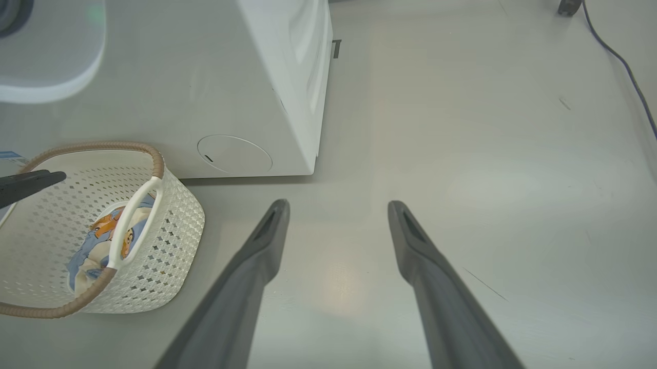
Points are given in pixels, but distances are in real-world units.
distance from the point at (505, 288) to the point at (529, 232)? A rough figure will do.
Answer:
roughly 10cm
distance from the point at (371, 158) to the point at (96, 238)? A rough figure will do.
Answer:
roughly 51cm
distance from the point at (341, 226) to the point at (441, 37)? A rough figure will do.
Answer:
roughly 57cm
